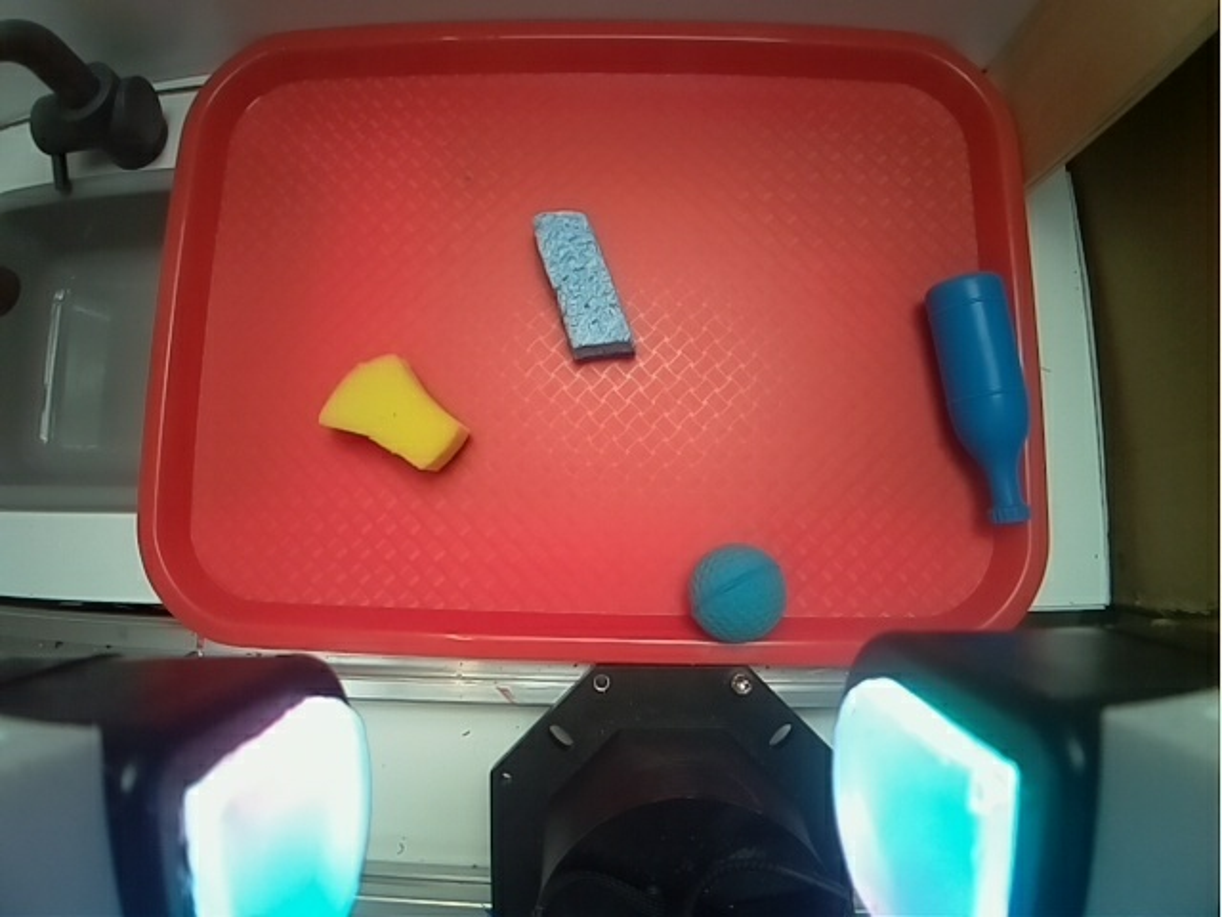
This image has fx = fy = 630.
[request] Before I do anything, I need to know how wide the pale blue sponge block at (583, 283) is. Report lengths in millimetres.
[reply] 26 millimetres
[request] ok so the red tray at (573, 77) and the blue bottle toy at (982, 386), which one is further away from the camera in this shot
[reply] the red tray
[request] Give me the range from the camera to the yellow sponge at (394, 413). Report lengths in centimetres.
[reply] 27.1 centimetres
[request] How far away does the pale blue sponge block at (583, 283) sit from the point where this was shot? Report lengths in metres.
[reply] 0.284 metres
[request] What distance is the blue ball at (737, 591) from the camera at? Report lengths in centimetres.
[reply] 24.9 centimetres
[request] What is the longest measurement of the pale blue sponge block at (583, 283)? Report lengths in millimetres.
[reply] 70 millimetres
